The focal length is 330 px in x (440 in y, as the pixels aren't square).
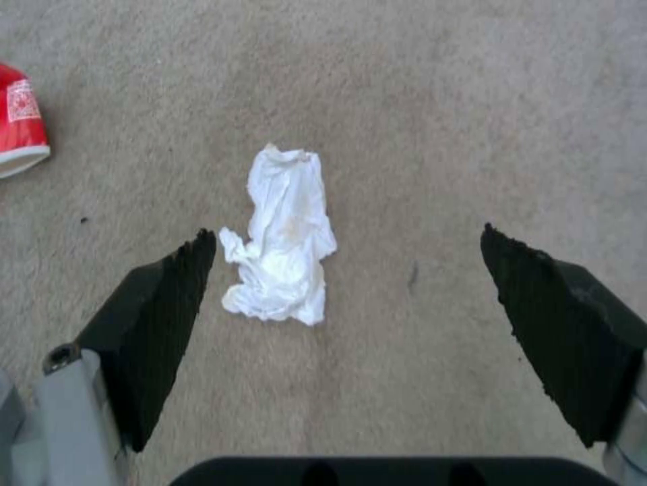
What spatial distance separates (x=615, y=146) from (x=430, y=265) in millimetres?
193

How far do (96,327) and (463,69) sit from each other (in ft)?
1.21

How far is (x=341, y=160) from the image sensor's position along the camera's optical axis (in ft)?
1.03

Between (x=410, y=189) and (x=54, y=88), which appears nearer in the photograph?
(x=410, y=189)

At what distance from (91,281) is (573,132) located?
17.69 inches

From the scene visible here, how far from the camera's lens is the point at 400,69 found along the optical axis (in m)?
0.35

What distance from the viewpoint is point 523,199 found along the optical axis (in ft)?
0.92

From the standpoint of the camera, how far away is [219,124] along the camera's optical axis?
0.35 m

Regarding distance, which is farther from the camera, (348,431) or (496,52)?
(496,52)

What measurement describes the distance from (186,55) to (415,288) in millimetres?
335

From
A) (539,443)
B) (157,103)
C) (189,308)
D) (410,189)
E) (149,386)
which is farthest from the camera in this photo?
(157,103)

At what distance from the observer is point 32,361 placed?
0.26m

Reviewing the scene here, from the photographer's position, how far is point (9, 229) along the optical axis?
31.6 cm

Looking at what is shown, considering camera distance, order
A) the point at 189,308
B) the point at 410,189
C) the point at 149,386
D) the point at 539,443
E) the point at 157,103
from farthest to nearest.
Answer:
the point at 157,103 > the point at 410,189 > the point at 539,443 > the point at 189,308 > the point at 149,386

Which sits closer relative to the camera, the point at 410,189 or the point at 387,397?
the point at 387,397

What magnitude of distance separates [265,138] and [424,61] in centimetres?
18.4

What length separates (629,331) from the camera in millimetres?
74

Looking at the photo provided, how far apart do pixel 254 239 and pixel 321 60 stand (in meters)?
0.19

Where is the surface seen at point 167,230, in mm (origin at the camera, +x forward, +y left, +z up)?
(304, 146, 10)

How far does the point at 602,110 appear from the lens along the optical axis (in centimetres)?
31.0

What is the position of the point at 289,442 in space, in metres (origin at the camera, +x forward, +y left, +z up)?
(0.226, 0.024, -0.102)

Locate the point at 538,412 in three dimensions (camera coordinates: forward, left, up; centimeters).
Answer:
(22.0, -14.3, -8.4)

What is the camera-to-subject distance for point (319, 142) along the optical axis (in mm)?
326
